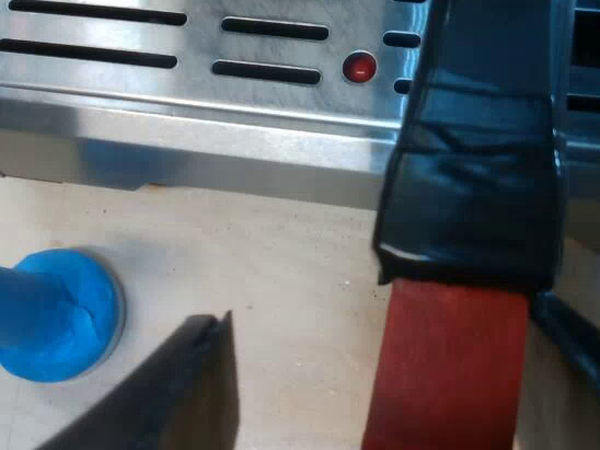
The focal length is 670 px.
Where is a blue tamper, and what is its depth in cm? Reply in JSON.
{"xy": [55, 313], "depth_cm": 23.9}
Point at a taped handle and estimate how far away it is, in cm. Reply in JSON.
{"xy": [482, 165], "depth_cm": 9.4}
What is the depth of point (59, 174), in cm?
25.7
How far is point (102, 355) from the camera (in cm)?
25.5
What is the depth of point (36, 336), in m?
0.235
